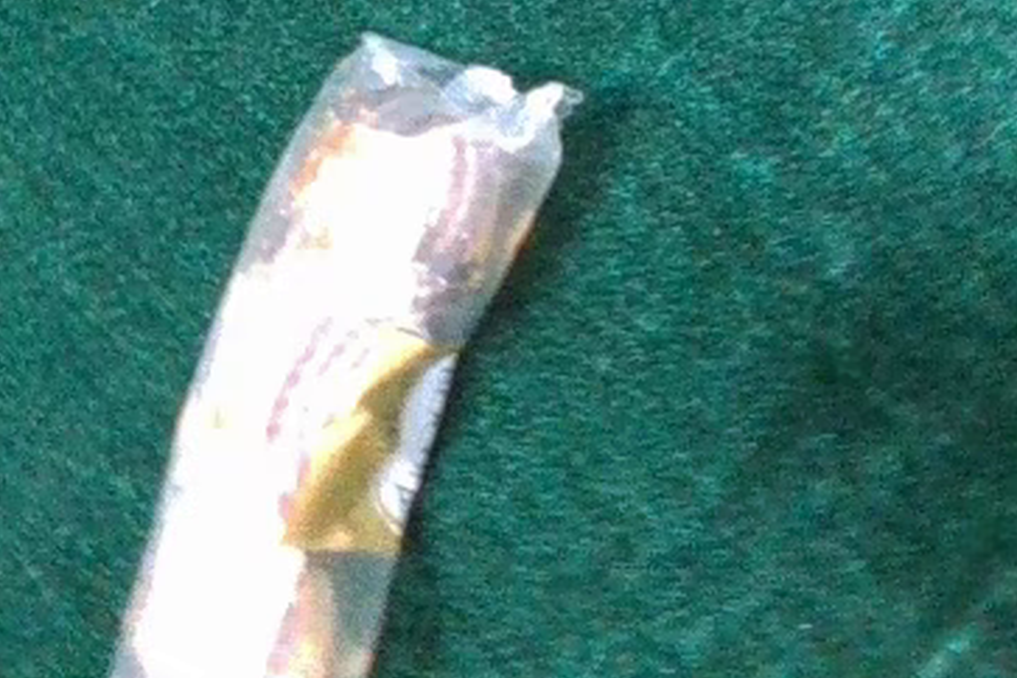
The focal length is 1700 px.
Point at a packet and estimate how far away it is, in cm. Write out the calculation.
Pixel: (343, 435)
Edge pixels: (193, 374), (428, 458)
Size in pixels = sqrt((428 - 193)^2 + (458 - 374)^2) = 250 px
Physical size: about 4.3 cm
Distance from the camera = focal length * physical size / size in pixels = 1700 * 4.3 / 250 = 29.2 cm
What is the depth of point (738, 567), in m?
0.30
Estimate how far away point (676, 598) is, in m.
0.30
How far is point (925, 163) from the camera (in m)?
0.30
